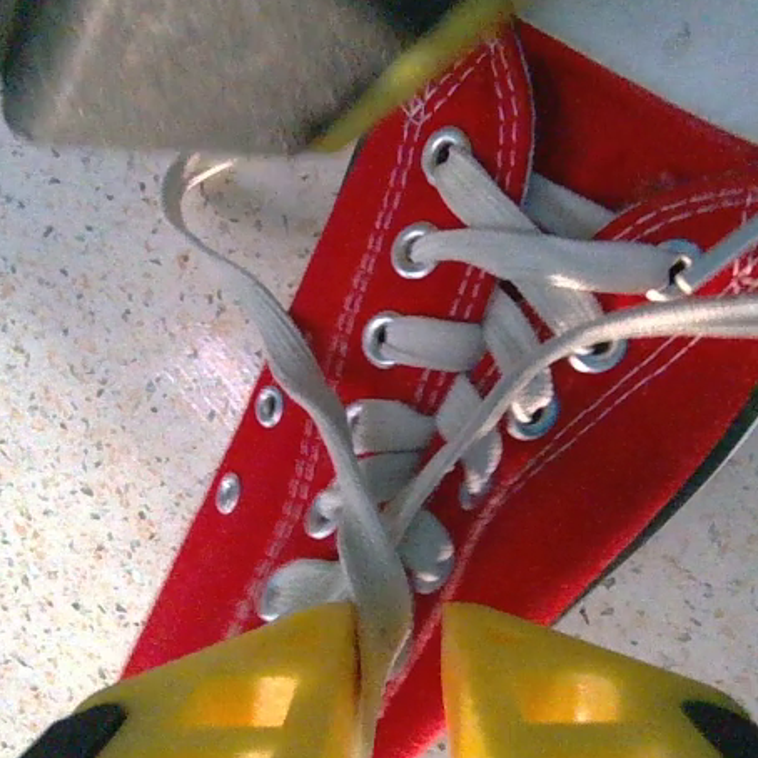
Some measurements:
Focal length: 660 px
If a banner gradually covered the image from the bottom up, which of the eyelet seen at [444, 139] or the red canvas shoe would be hidden first? the red canvas shoe
Sharing only one half of the picture, left or right, which half would mostly show the red canvas shoe? right
